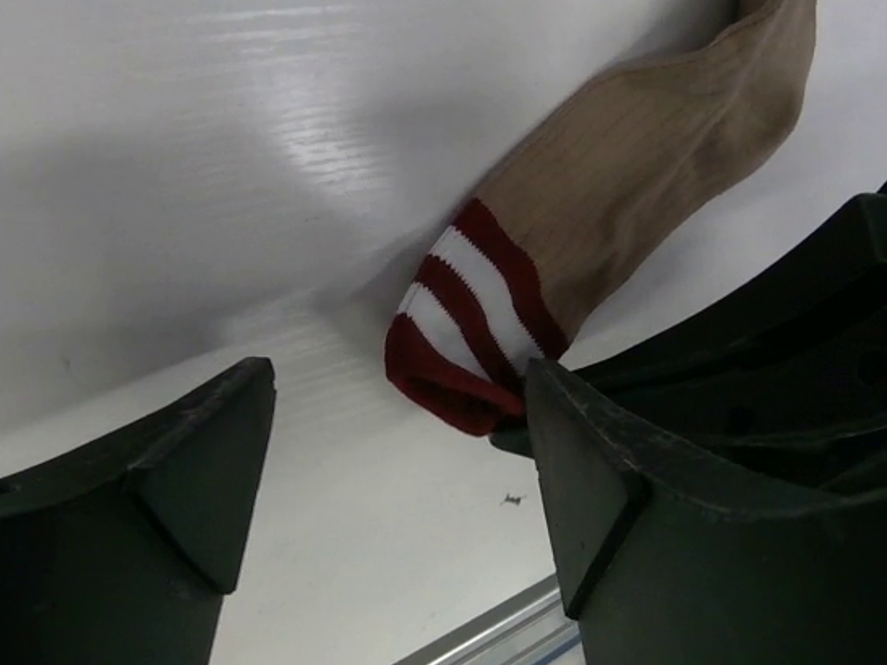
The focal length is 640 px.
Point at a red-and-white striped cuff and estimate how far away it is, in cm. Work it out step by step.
Pixel: (474, 321)
Endpoints: (428, 408), (526, 255)
Size in pixels = sqrt((526 - 428)**2 + (408 - 255)**2) = 182 px
True size ~ 5.4 cm
Distance = focal length * true size / size in pixels = 640 * 5.4 / 182 = 19.0 cm
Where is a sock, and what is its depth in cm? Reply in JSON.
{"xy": [651, 140], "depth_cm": 19.6}
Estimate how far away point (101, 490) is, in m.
0.073
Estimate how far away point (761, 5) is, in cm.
19.3
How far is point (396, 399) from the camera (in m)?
0.199
